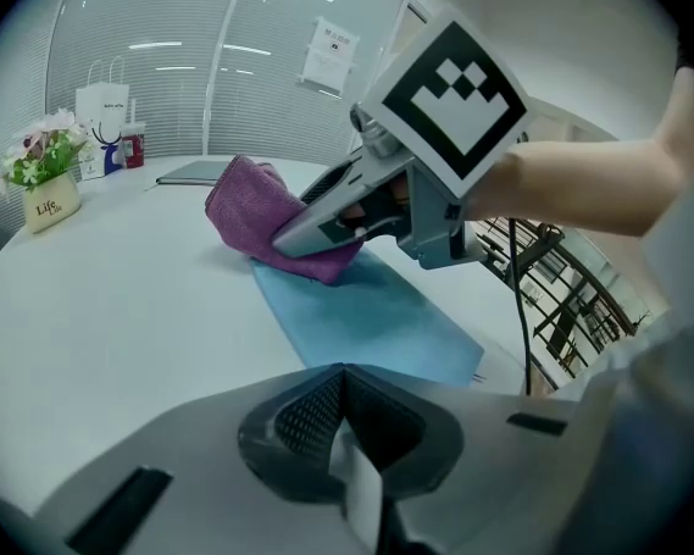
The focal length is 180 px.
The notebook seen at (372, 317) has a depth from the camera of 160 mm.
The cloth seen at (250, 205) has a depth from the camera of 132 mm.
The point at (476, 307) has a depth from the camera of 226 mm.
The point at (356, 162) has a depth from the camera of 119 mm.
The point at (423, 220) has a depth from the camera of 104 mm.
